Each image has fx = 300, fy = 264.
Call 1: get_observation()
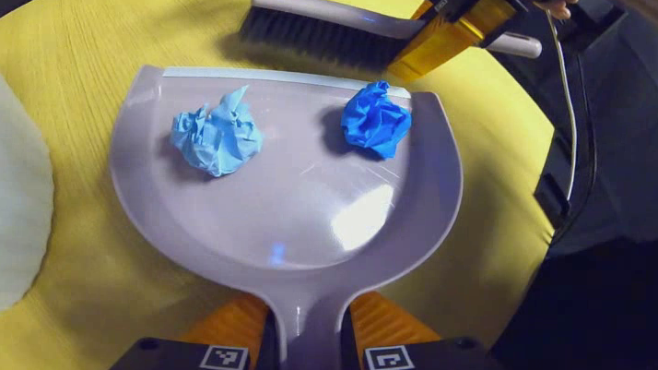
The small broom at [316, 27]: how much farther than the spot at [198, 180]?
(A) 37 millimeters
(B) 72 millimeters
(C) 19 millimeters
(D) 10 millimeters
A
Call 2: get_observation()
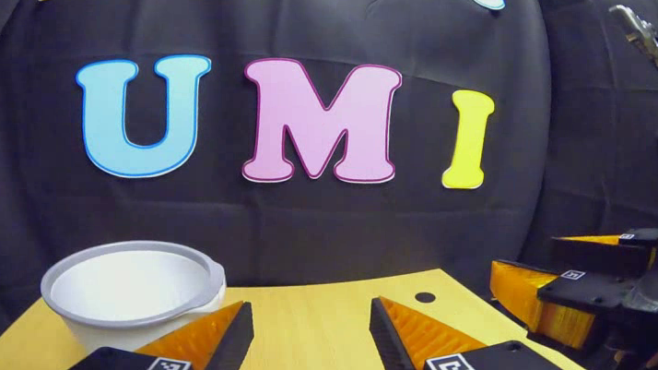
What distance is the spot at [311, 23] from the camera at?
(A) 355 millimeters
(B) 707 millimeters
A
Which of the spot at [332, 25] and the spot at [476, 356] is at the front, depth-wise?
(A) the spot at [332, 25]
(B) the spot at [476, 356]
B
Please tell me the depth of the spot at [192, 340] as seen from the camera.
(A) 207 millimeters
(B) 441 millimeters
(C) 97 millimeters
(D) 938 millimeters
C
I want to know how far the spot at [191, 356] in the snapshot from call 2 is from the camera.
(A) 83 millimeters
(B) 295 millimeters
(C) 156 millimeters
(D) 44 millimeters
A
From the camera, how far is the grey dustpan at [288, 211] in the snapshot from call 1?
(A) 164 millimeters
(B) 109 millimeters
A
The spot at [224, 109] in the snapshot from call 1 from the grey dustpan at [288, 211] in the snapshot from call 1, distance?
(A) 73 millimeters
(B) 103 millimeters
A
